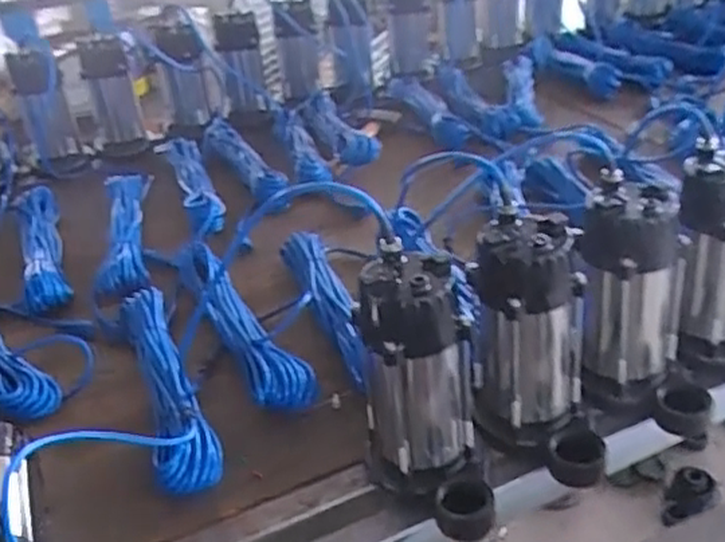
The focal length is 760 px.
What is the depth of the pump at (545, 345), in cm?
73.5
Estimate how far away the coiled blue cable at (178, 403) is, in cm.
91.3
